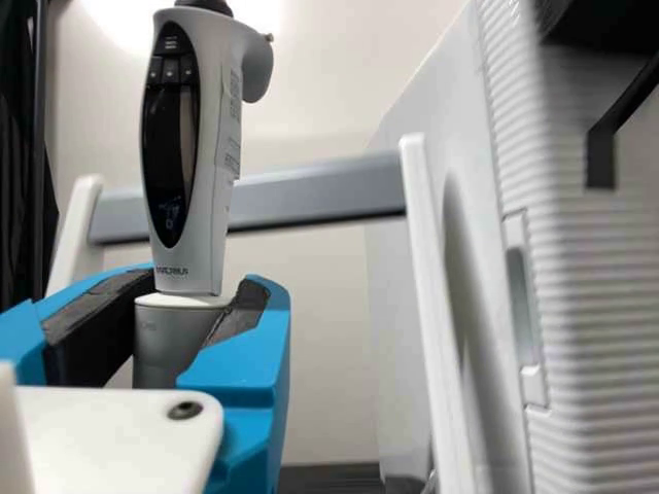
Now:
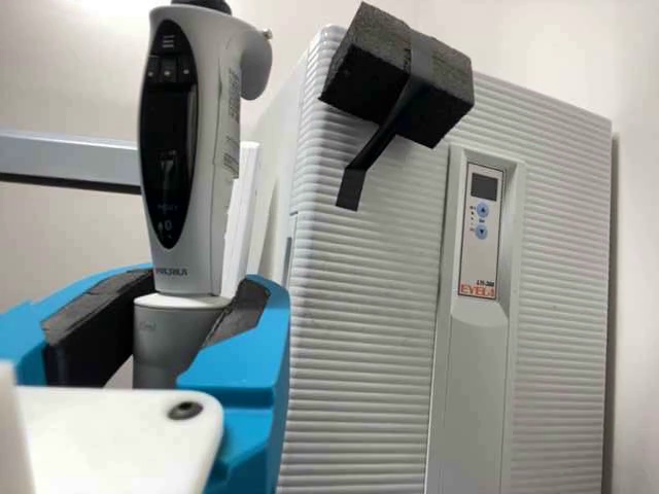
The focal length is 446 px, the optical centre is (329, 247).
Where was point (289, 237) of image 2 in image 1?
[513, 247]
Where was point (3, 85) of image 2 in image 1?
[107, 150]
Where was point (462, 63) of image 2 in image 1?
out of view
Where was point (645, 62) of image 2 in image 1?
out of view
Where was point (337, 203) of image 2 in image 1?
[587, 184]
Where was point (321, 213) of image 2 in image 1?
[567, 203]
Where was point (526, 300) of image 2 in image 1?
out of view
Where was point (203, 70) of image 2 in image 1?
moved
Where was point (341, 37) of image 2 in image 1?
out of view
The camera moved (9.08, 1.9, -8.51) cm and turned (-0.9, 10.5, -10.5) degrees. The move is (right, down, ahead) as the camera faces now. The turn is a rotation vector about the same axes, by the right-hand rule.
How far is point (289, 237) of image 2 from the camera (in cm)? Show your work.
In image 1: (513, 247)
Lens distortion: small
Corrected for the turn = (513, 247) rotated by (0.9, -10.5, 10.5) degrees = (421, 265)
Disparity in x = 421 - 289 = 132 px
Pixels from centre = 421 - 329 = 92 px
Depth = (focal length * move right - pixels from centre * move ahead) / disparity = (446 * 9.08 - 92 * (-8.51)) / 132 = (4049.68 - (-782.92)) / 132 = 4832.6 / 132 = 36.6 cm
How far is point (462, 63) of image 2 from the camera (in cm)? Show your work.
In image 1: out of view, so can't triangulate
Estimated depth ≈ 33.4 cm
